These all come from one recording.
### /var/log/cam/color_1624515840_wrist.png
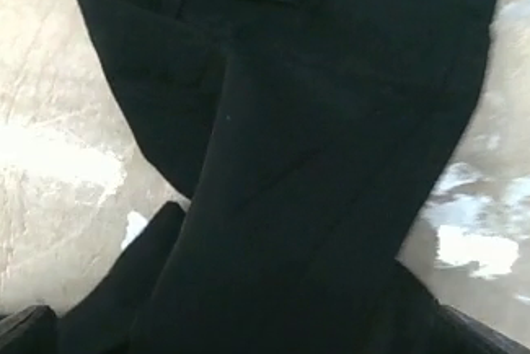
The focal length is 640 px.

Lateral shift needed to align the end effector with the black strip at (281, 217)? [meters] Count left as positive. -0.013
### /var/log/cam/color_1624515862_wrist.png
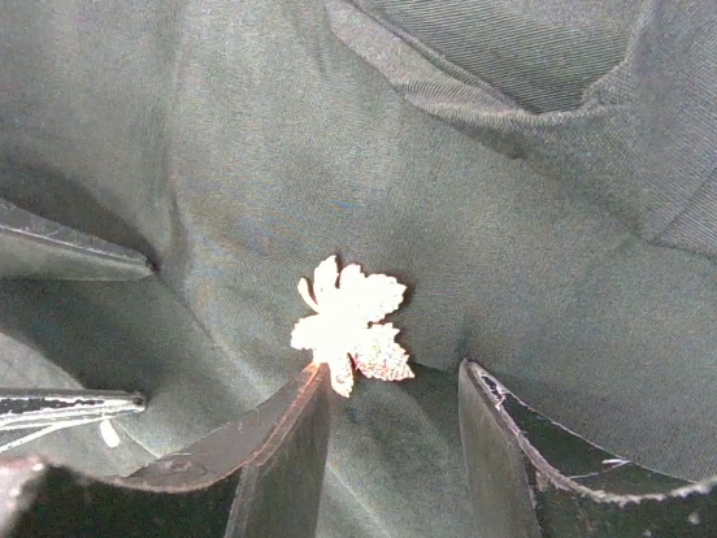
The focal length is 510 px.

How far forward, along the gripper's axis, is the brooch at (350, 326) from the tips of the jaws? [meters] 0.013
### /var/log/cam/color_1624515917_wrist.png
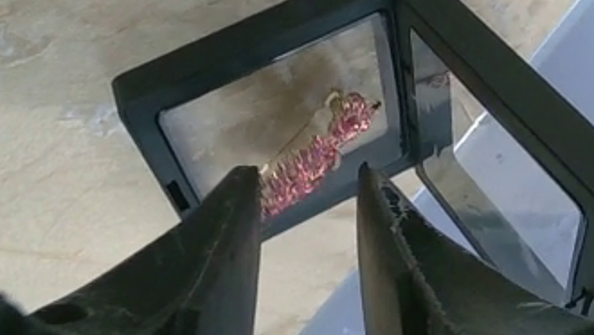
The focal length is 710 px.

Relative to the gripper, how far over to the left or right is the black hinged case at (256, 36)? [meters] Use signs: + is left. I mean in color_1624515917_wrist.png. 0.011
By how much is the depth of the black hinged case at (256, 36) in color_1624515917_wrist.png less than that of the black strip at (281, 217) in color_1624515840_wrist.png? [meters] 0.050
